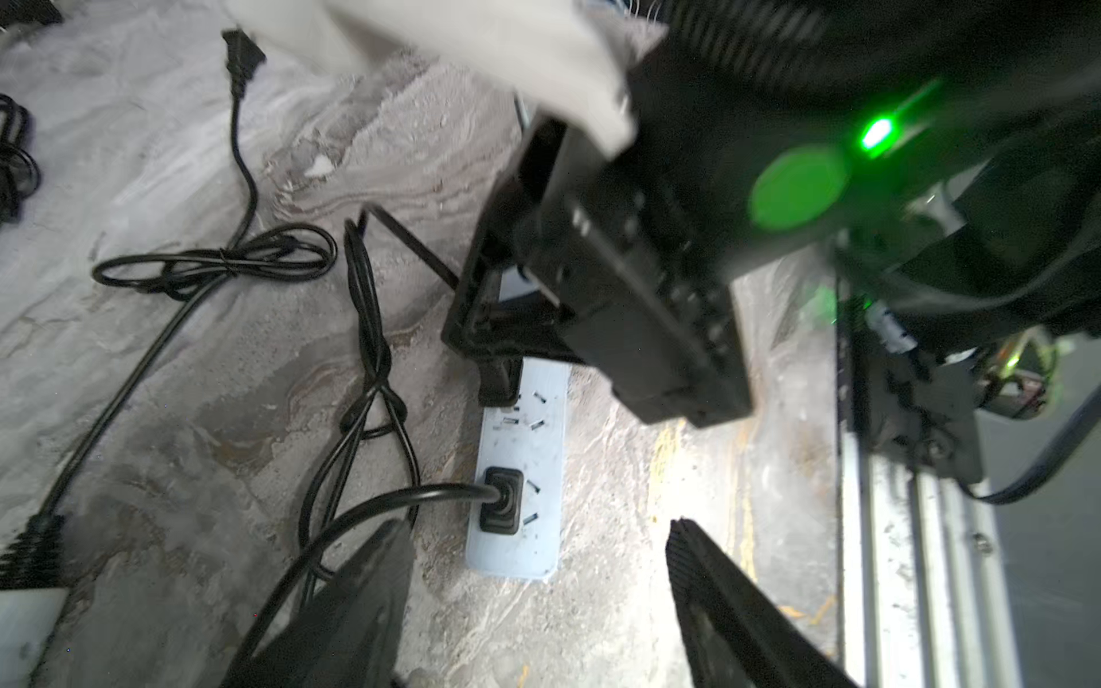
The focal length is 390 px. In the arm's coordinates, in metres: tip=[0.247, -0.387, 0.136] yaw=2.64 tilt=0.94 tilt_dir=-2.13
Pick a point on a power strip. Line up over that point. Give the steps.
Power strip: pixel (519, 555)
Spot straight below the gripper: (526, 537)
Gap right in the image ≈ -0.004 m
Gap up in the image ≈ -0.007 m
Image right, in the arm's axes = (cos(yaw), sin(yaw)) = (cos(2.64), sin(2.64)) = (-0.877, 0.481)
Image up, in the arm's axes = (-sin(yaw), cos(yaw)) = (-0.481, -0.877)
Move = gap right · image right + gap up · image up = -0.004 · (-0.877, 0.481) + (-0.007) · (-0.481, -0.877) = (0.007, 0.004) m
New position = tip + move = (0.247, -0.387) + (0.007, 0.004) = (0.254, -0.383) m
Length of the move = √(0.007² + 0.004²) = 0.008 m
Lined up before moving (within 0.02 m)? 0.008 < 0.02, so yes
